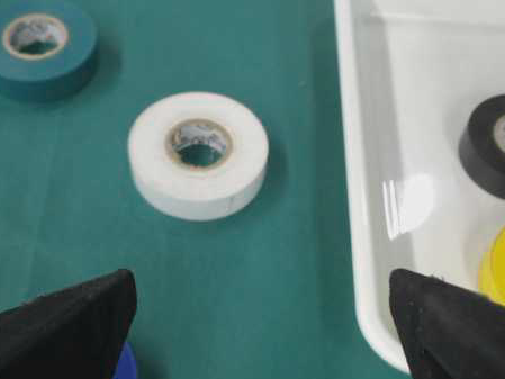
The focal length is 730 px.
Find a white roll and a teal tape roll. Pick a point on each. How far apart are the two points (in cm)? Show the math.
White roll: at (186, 190), depth ≈ 37.9 cm
Teal tape roll: at (34, 46), depth ≈ 44.2 cm
Difference across the image ≈ 13.7 cm
Depth difference = 44.2 - 37.9 = 6.3 cm
Distance = √(difference across the image² + depth difference²) = √(13.7² + 6.3²) = 15.1 cm
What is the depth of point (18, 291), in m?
0.359
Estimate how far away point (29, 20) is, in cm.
43.3
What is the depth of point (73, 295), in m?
0.130
